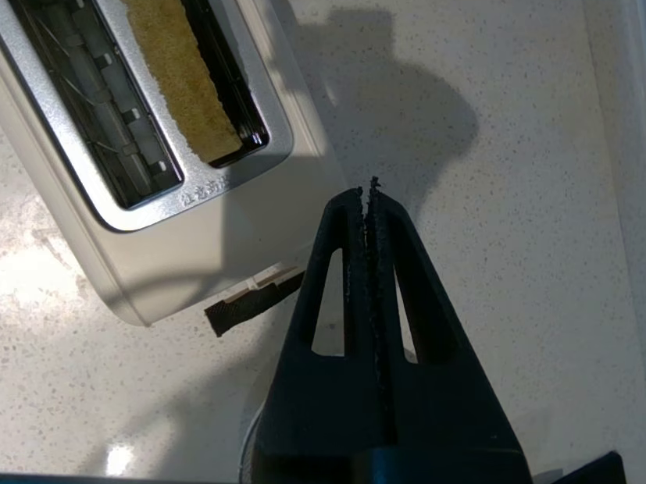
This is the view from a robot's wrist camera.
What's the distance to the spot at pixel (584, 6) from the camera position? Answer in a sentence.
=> I'd estimate 18.4 inches.
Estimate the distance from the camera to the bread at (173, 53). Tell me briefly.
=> 8.4 inches from the camera.
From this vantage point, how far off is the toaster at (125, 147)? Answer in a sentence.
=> The depth is 8.5 inches.
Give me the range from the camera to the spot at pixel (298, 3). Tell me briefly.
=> Roughly 15.4 inches.
